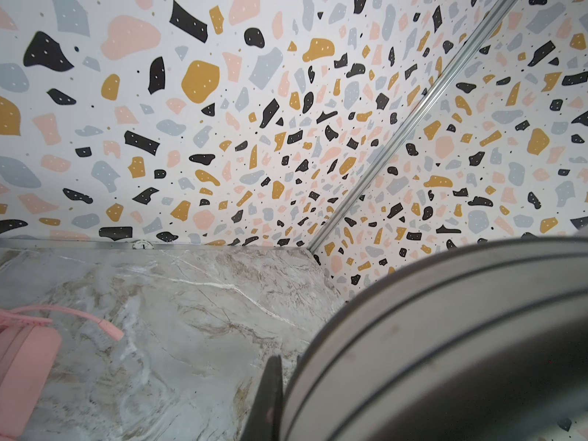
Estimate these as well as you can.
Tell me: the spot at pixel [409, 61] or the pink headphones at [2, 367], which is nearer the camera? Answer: the pink headphones at [2, 367]
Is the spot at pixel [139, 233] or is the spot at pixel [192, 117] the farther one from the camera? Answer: the spot at pixel [139, 233]
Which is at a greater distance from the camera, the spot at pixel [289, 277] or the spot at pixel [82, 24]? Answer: the spot at pixel [289, 277]
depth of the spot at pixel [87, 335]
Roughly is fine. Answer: ~0.34 metres
